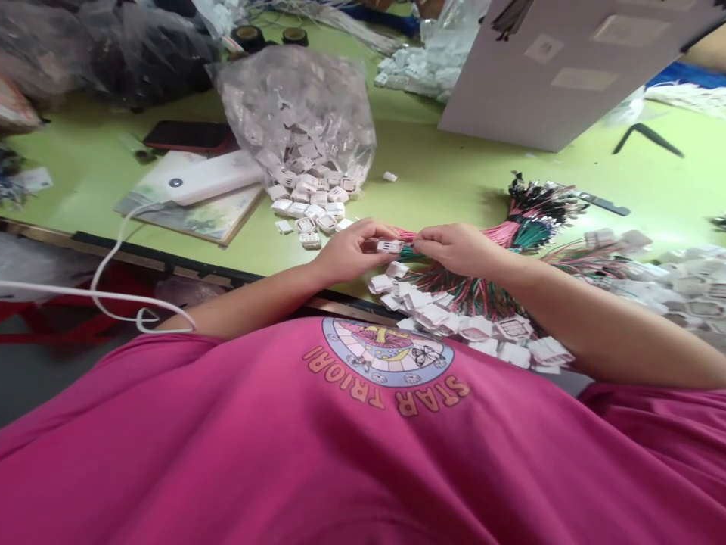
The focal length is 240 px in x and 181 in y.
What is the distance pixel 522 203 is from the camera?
0.374 metres

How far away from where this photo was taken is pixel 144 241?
0.375m

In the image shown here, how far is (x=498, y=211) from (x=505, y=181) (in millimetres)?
78

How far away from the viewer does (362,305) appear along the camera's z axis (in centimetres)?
34.8

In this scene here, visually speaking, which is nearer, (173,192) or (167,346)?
(167,346)

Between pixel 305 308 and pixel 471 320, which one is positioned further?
pixel 305 308

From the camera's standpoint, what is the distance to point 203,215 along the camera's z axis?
37.1 cm

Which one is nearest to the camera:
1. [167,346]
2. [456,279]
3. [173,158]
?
[167,346]

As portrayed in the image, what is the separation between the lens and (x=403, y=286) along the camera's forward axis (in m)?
0.304

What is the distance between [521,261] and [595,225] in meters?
0.305

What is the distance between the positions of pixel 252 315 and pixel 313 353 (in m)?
0.133

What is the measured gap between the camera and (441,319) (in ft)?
0.855

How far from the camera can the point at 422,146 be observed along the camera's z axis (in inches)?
17.30

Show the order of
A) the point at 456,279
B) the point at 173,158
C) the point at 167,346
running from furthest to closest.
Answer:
1. the point at 173,158
2. the point at 456,279
3. the point at 167,346

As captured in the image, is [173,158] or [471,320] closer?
[471,320]

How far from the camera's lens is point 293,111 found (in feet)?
1.203

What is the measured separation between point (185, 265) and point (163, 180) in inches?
7.05

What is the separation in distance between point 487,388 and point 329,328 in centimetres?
14.9

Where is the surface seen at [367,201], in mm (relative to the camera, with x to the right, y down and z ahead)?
(8, -161, 407)

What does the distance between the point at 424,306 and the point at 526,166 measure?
411 mm

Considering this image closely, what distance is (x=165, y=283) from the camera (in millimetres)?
885

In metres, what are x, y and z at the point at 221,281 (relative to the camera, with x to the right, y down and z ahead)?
(-0.216, 0.019, 0.356)

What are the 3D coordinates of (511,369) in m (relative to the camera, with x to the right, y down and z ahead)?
(0.142, 0.123, 0.229)
